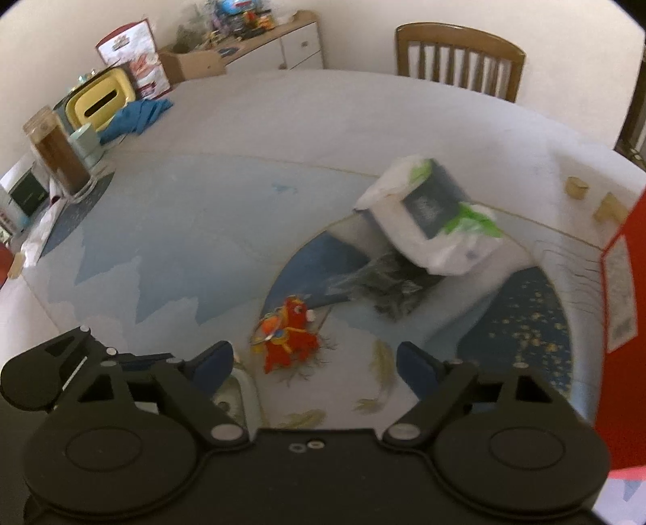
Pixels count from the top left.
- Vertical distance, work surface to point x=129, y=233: 0.0 centimeters.
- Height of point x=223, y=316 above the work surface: 0.0 centimeters.
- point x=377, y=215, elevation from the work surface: 3.3 centimeters.
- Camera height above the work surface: 19.6 centimeters.
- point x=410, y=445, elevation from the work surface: 13.1 centimeters.
